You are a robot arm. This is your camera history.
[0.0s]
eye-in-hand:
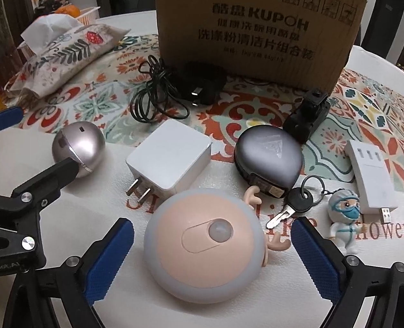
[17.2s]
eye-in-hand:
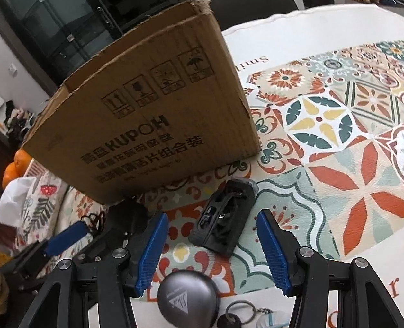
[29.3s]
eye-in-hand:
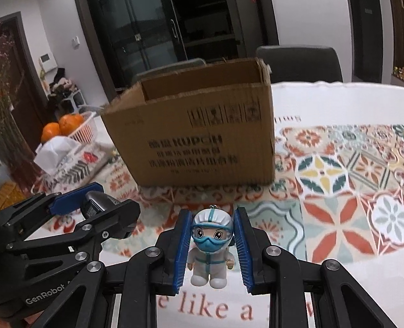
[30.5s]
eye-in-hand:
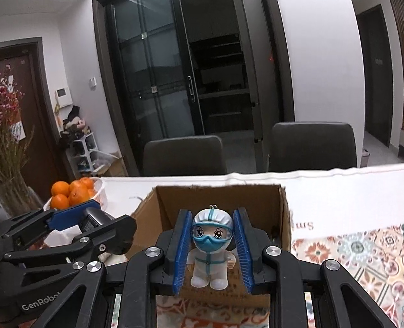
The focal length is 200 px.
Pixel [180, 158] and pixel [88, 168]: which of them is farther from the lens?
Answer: pixel [88, 168]
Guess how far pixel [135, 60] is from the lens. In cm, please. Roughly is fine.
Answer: 151
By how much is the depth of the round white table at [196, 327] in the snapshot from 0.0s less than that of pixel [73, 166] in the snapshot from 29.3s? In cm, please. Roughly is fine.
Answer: 28
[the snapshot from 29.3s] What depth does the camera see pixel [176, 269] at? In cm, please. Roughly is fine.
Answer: 7
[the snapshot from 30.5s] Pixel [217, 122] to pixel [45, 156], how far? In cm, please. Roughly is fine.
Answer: 271
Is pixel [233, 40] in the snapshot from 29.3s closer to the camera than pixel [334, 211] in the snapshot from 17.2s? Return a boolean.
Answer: false
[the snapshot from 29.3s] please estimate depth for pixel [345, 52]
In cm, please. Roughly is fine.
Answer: 101
